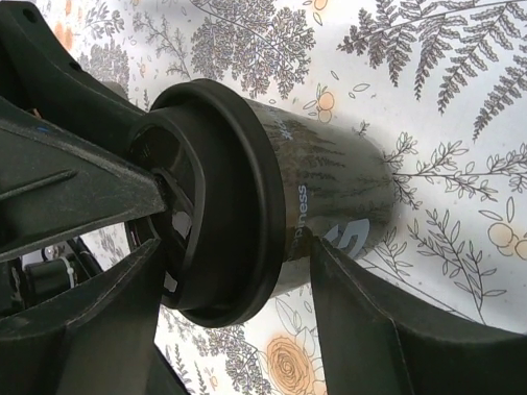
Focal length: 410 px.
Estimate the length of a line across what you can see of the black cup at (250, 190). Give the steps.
True size ~ 8.3 cm
Edge pixels: (188, 82), (303, 283)
Size in the image = sqrt((303 - 188)**2 + (283 - 82)**2) = 232 px
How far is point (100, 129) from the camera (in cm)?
19.6
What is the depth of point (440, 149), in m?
0.176
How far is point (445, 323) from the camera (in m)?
0.072
